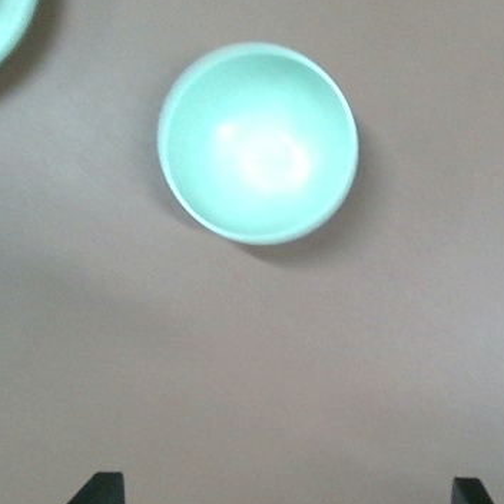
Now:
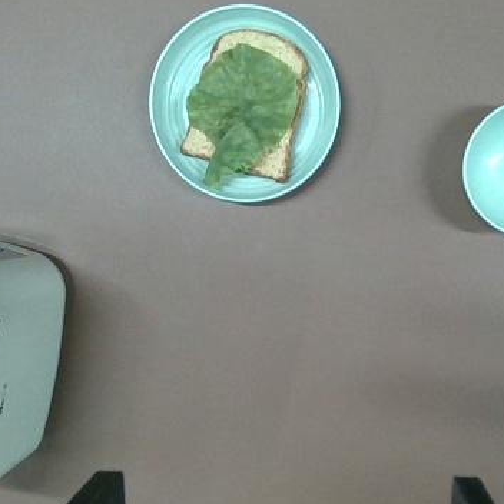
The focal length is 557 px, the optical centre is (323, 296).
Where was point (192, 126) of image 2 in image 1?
out of view
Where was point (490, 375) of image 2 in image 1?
[168, 432]
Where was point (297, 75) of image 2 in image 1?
out of view
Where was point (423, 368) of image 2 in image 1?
[76, 397]
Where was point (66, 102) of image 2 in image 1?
out of view
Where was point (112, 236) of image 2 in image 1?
out of view
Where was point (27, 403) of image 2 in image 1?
out of view
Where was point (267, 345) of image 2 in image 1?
out of view
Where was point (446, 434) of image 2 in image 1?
hidden
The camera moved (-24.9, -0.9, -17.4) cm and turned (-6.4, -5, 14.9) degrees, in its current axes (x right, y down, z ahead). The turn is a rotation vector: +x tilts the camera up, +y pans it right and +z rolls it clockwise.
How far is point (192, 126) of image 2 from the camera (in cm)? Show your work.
In image 1: out of view, so can't triangulate
Depth ≈ 57.7 cm
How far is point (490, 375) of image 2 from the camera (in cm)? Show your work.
In image 1: (168, 432)
Lens distortion: small
Without the rotation = (168, 432) rotated by (6.4, 5, -14.9) degrees = (252, 394)
Shift in x = 252 − 490 = -238 px
Pixels from centre = 252 − 323 = -71 px
Depth = (focal length × move right − pixels from centre × move ahead) / shift = (557 × (-24.9) − (-71) × (-17.4)) / (-238) = (-13869.3 − 1235.4) / (-238) = -15104.7 / (-238) = 63.5 cm
